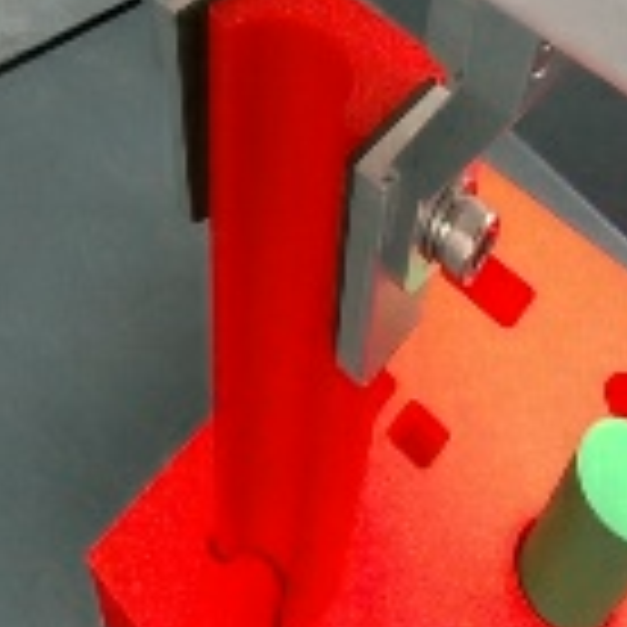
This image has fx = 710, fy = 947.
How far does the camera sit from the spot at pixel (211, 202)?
158 millimetres
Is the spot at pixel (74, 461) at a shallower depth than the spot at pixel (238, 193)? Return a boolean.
false
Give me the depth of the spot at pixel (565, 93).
416 millimetres
